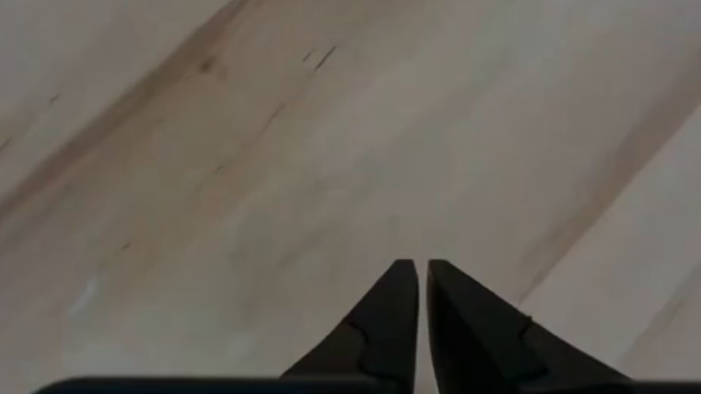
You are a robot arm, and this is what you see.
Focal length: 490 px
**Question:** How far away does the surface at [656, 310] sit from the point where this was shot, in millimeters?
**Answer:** The surface at [656, 310] sits about 184 mm away.

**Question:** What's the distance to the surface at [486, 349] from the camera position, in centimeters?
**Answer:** Around 6.4 cm.

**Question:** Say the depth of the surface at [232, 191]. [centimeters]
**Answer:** Estimated at 15.3 cm.

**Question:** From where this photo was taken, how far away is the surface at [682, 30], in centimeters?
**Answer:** 18.2 cm from the camera.

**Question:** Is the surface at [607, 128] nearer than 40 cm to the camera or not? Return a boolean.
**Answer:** True

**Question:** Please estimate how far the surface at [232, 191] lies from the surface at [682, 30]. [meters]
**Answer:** Roughly 0.180 m.

